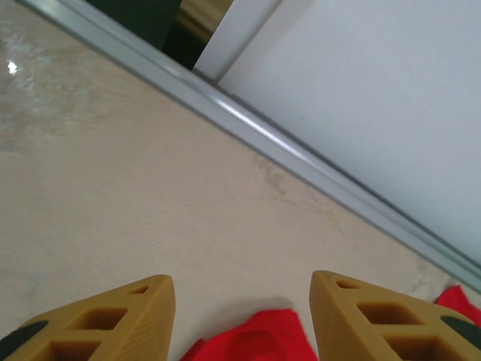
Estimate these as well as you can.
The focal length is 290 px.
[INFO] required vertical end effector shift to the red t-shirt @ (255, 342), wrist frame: 17 centimeters down
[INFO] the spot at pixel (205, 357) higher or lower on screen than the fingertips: lower
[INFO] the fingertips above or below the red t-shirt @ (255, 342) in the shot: above
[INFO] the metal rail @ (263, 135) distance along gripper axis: 27 centimeters
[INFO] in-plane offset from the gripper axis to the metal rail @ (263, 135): 3 centimeters to the right, 4 centimeters down
